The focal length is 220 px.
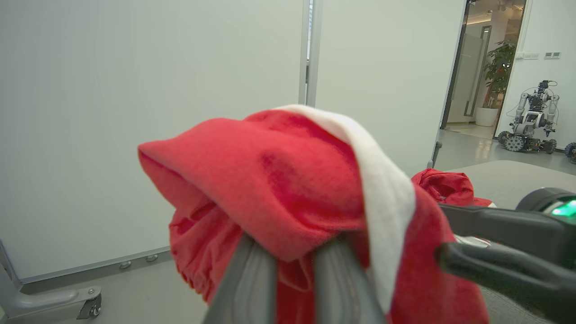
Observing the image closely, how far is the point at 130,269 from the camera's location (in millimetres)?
765

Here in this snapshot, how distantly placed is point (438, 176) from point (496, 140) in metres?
4.251

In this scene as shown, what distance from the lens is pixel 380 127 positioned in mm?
1149

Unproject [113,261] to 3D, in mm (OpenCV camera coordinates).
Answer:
(-591, 362, 713)

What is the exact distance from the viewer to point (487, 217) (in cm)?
10.6

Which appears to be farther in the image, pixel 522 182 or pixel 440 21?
pixel 440 21

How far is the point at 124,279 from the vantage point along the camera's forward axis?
72.3 cm

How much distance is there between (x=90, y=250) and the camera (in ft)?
2.193

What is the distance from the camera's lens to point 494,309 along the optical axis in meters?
0.350

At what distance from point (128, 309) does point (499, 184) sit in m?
1.250

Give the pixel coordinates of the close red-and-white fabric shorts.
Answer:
(292, 188)

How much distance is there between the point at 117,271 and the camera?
0.752m

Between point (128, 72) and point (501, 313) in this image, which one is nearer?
point (501, 313)

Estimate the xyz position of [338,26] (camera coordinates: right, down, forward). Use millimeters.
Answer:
(196, -511, 875)

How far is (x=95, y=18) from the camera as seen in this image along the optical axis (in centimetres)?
52.9

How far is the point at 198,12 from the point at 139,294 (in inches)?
35.14

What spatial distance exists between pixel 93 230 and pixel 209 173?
0.857 meters

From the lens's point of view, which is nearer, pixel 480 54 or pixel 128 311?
pixel 128 311
